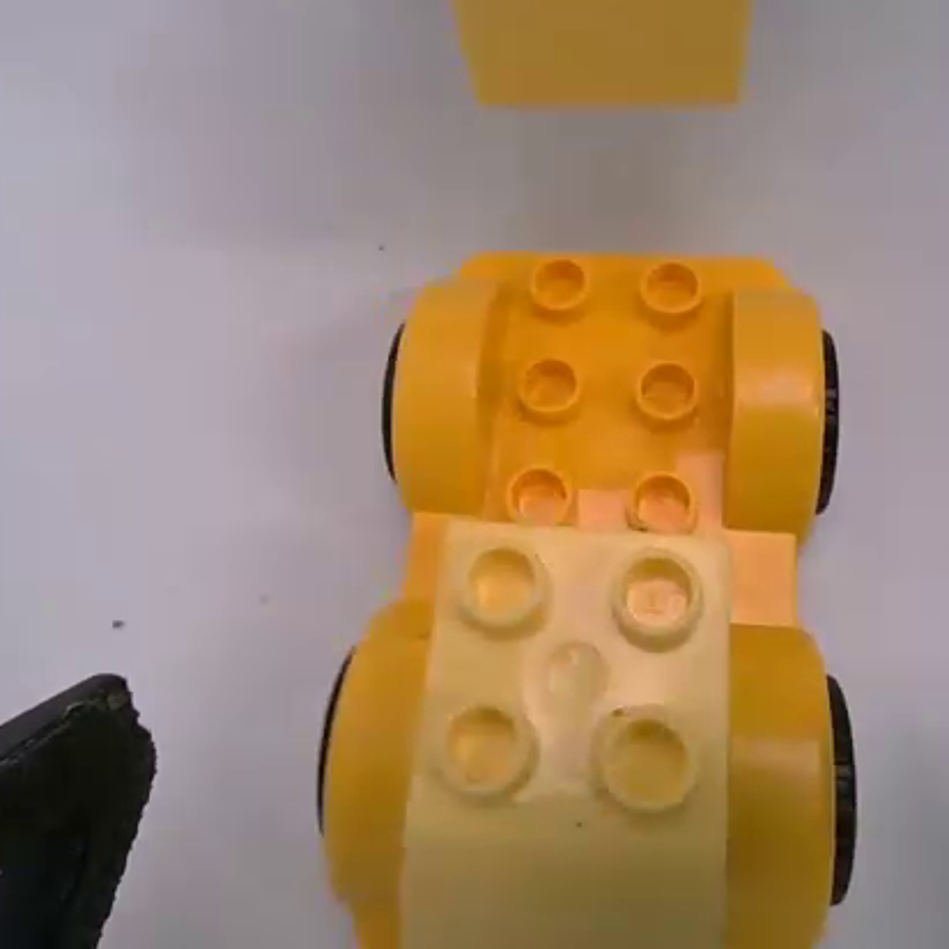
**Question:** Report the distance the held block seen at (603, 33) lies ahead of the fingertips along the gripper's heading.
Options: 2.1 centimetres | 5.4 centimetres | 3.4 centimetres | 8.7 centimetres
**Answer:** 3.4 centimetres

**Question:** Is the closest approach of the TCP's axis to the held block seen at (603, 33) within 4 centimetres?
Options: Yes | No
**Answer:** No

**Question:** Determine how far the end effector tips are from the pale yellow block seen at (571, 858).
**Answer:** 1.3 centimetres

